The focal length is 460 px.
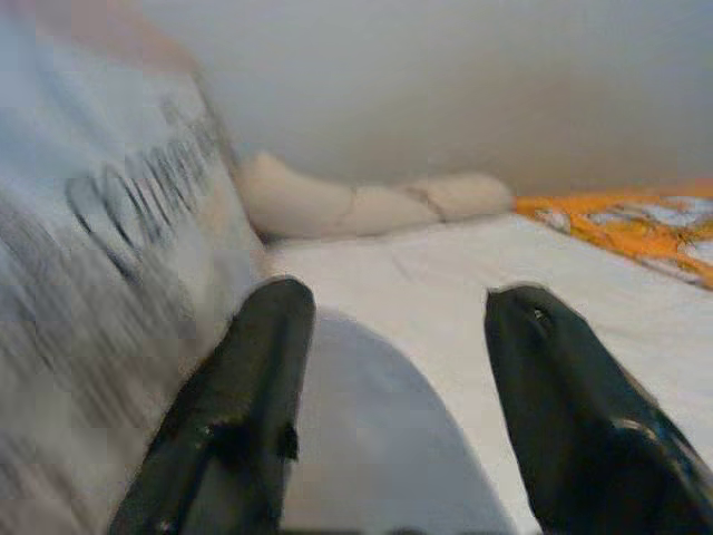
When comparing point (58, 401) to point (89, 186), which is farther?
point (89, 186)

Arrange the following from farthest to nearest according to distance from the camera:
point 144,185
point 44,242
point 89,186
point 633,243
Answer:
point 633,243
point 144,185
point 89,186
point 44,242

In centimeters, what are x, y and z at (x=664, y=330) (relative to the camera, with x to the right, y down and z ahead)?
(43.4, 8.8, 65.4)

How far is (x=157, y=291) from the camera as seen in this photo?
0.806ft

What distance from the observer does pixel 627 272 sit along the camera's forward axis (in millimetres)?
845

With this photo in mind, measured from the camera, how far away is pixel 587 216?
1.131m

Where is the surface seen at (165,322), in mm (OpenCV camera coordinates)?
(-106, 28, 241)

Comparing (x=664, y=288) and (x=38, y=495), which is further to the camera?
(x=664, y=288)

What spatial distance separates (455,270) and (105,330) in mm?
747

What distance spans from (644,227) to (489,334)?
44.90 inches

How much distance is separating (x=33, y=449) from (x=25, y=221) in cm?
7.6

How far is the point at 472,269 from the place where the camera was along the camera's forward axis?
0.875 metres

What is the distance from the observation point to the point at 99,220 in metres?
0.207

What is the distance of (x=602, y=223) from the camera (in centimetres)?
108.2

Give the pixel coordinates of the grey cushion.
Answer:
(379, 447)

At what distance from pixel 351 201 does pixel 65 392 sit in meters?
0.912

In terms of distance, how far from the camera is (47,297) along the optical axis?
15.0 cm

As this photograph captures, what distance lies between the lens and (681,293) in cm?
76.4
